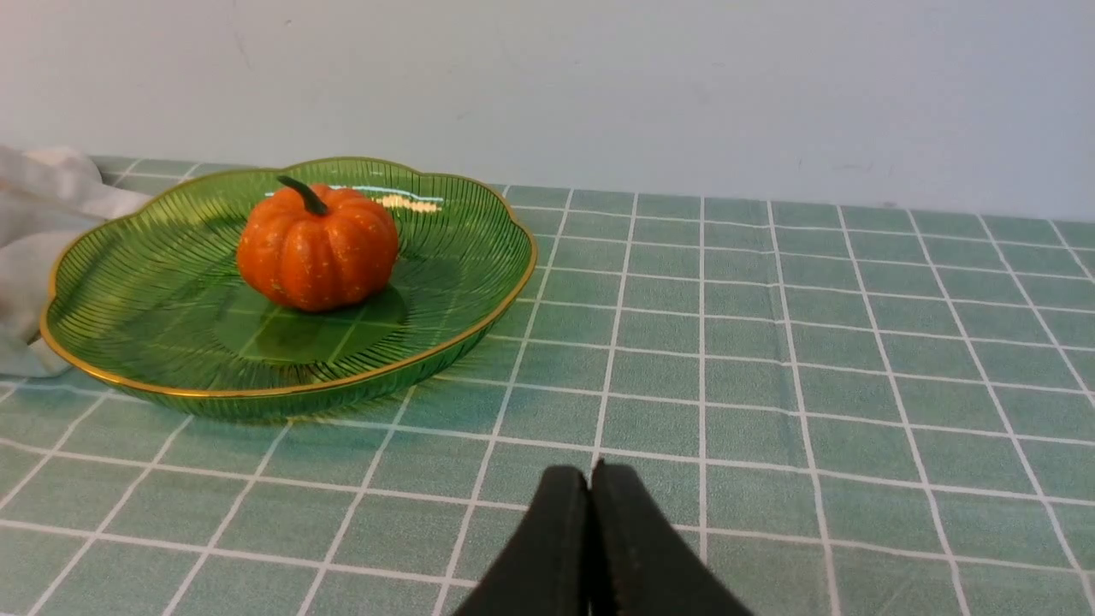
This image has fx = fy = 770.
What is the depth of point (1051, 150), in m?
0.50
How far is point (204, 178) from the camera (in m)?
0.49
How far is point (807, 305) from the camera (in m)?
0.43
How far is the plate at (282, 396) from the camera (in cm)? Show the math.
True size ≈ 23.6 cm
Edge pixels: (42, 322), (536, 262)
Size in the image = √((536 - 42)² + (322 - 262)²) = 498 px
Distance = focal length × true size / size in the image = 770 × 23.6 / 498 = 36.5 cm
